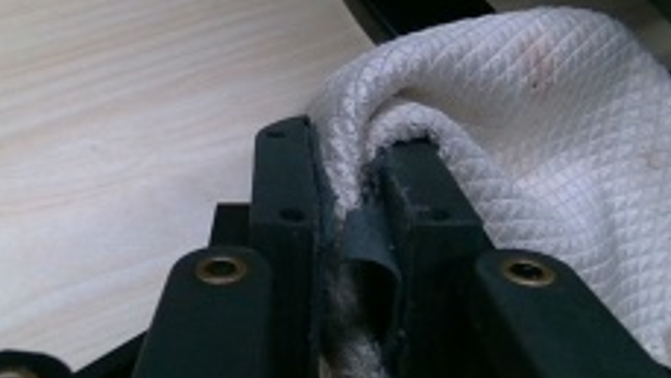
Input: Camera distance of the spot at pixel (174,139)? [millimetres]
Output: 211 millimetres from the camera.
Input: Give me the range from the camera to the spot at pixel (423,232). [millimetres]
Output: 79 millimetres, roughly.
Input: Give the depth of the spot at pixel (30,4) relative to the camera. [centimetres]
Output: It's 22.9 centimetres away.
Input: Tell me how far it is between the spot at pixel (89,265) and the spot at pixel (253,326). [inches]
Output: The distance is about 5.7 inches.
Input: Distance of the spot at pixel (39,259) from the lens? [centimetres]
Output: About 19.1 centimetres.
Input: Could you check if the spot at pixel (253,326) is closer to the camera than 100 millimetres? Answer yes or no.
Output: yes
